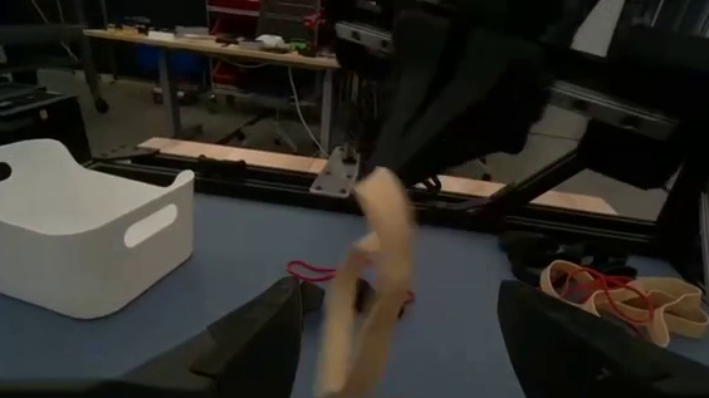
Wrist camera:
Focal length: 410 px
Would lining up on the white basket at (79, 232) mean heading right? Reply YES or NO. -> NO.
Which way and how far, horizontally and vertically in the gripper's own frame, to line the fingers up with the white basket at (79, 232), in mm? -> Left 203 millimetres / down 39 millimetres.
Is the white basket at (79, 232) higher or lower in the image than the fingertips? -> Higher.
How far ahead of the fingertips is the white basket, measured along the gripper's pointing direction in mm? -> 155 millimetres.
